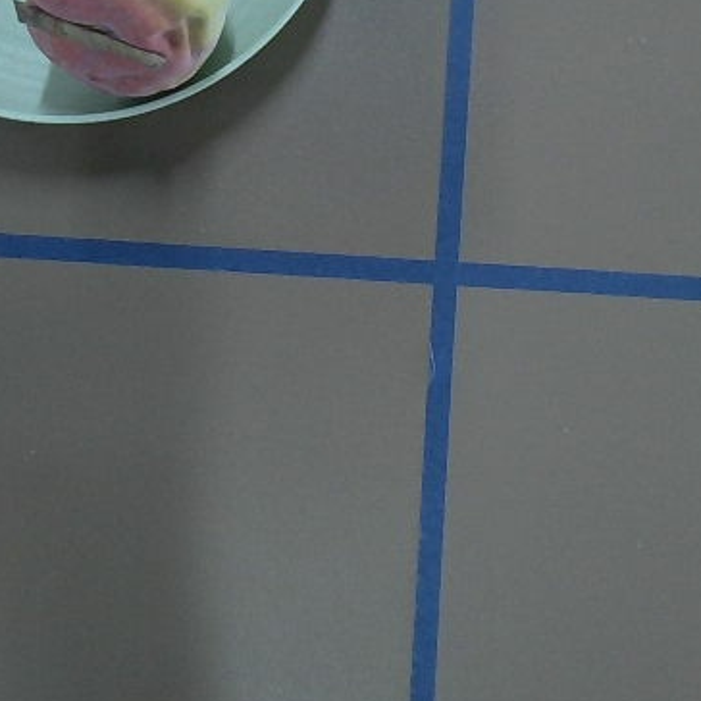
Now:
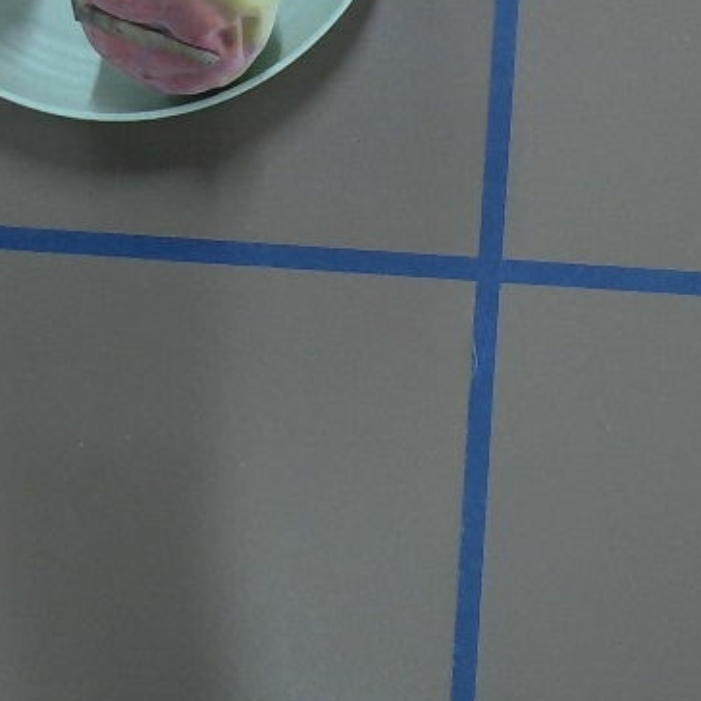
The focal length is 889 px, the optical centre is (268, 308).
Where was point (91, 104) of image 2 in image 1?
[41, 107]
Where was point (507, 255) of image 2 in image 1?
[464, 258]
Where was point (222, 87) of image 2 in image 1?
[172, 89]
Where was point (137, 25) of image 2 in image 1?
[81, 27]
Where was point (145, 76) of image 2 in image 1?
[92, 78]
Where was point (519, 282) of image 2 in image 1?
[475, 285]
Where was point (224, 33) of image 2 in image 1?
[169, 35]
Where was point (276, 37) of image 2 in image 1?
[227, 38]
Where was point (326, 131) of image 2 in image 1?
[280, 134]
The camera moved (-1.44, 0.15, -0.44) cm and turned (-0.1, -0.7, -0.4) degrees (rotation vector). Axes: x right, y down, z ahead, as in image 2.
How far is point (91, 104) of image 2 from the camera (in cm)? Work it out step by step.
In image 1: (41, 107)
Lens distortion: small
Without the rotation = (41, 107) rotated by (0.1, 0.7, 0.4) degrees = (54, 104)
Shift in x = 54 − 91 = -37 px
Pixels from centre = 54 − 268 = -214 px
Depth = (focal length × move right − pixels from centre × move ahead) / shift = (889 × (-1.44) − (-214) × (-0.44)) / (-37) = (-1280.16 − 94.16) / (-37) = -1374.32 / (-37) = 37.1 cm
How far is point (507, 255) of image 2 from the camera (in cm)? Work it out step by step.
In image 1: (464, 258)
Lens distortion: small
Without the rotation = (464, 258) rotated by (0.1, 0.7, 0.4) degrees = (476, 258)
Shift in x = 476 − 507 = -31 px
Pixels from centre = 476 − 268 = 208 px
Depth = (focal length × move right − pixels from centre × move ahead) / shift = (889 × (-1.44) − 208 × (-0.44)) / (-31) = (-1280.16 − (-91.52)) / (-31) = -1188.64 / (-31) = 38.3 cm
